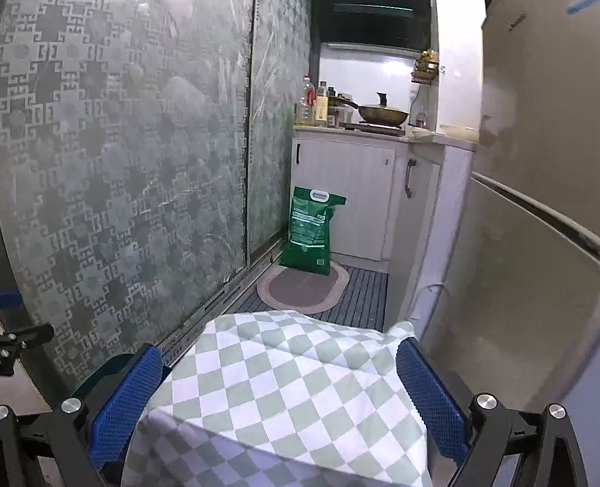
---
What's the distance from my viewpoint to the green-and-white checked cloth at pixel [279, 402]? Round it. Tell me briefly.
Depth: 27 centimeters.
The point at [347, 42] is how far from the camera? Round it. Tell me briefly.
Close to 155 centimeters.
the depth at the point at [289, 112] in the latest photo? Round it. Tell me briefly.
About 150 centimeters from the camera.
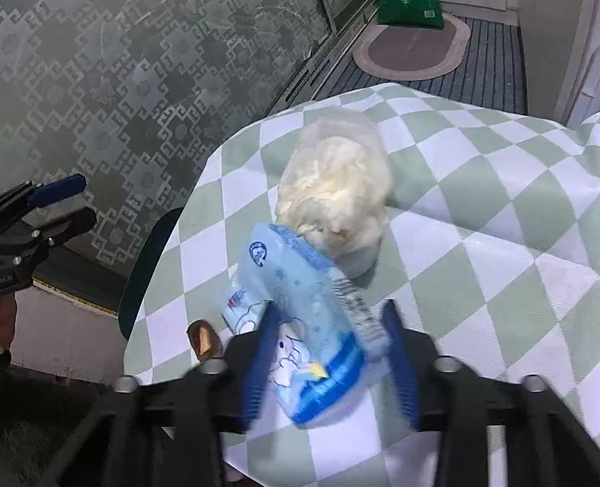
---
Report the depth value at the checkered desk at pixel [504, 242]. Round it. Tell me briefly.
Approximately 12 centimeters.
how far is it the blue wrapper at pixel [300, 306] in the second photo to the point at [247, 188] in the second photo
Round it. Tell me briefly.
9 centimeters
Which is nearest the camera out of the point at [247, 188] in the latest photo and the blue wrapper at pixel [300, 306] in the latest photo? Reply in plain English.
The blue wrapper at pixel [300, 306] in the latest photo, I think.
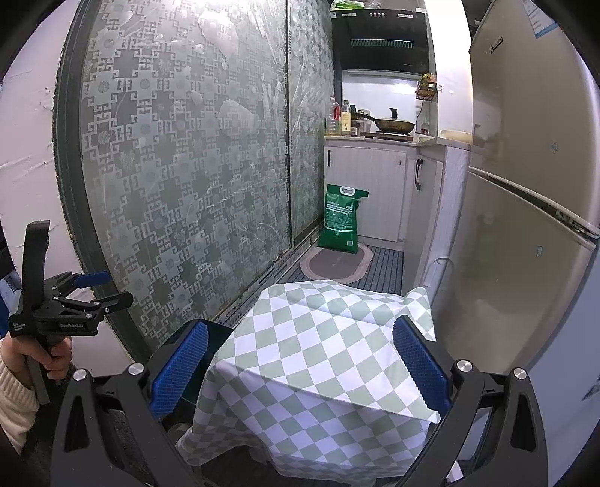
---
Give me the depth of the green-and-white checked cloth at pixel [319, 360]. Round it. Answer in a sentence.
The camera is 27 centimeters from the green-and-white checked cloth at pixel [319, 360].
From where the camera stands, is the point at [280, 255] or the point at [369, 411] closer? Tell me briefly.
The point at [369, 411].
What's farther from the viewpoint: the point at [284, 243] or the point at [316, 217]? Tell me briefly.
the point at [316, 217]
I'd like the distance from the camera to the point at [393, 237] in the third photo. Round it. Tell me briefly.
Somewhere near 148 centimeters.
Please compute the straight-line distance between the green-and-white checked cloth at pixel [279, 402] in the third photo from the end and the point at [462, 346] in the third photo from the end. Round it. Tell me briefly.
approx 29 centimeters
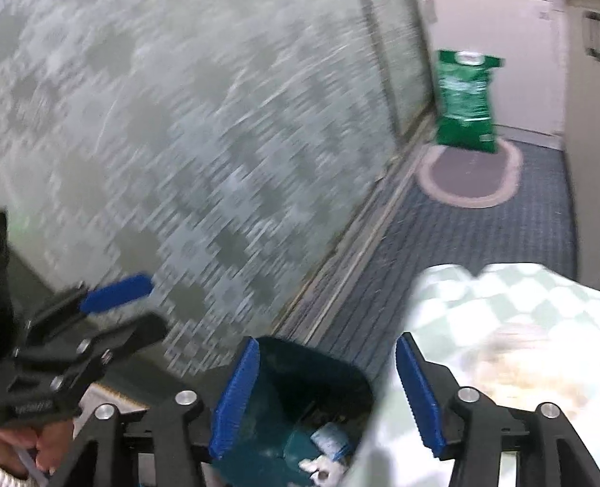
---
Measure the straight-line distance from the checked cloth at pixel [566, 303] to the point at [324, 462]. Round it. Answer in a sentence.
I'd say 54 centimeters.
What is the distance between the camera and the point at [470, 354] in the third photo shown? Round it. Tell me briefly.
26 centimeters, roughly.
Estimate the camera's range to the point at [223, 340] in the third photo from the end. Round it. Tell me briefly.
15 centimeters.
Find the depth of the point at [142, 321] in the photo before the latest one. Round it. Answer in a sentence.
It's 48 centimeters away.
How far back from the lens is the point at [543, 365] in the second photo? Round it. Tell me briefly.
About 9 centimeters from the camera.
